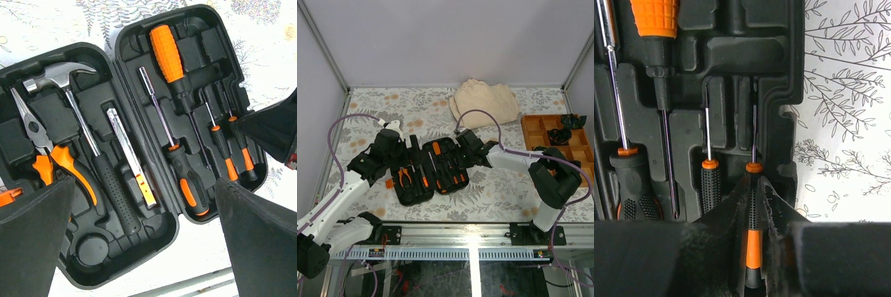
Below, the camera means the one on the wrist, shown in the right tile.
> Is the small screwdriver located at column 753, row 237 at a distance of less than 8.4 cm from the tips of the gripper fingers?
yes
